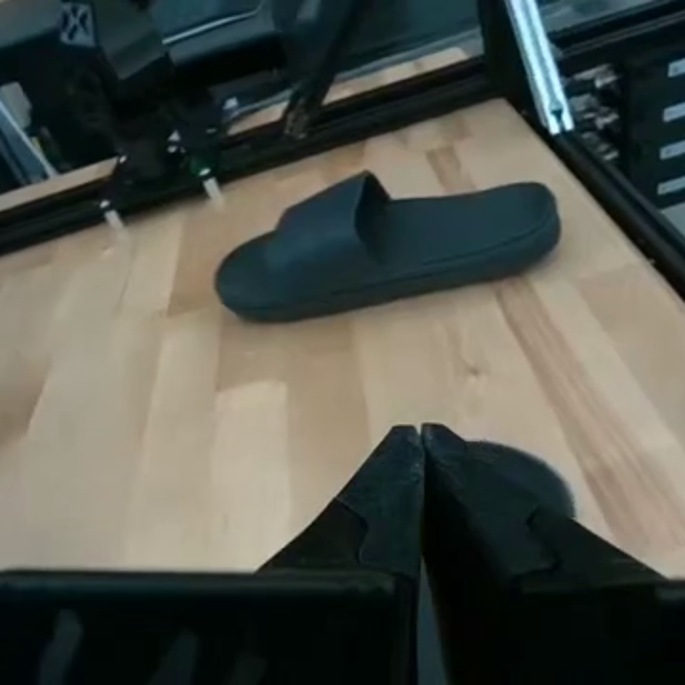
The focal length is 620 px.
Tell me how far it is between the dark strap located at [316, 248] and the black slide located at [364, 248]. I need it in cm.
About 3.0 cm.
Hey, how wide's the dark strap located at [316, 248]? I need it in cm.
7.8 cm, roughly.
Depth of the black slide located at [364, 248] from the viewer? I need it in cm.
It's roughly 39.3 cm from the lens.
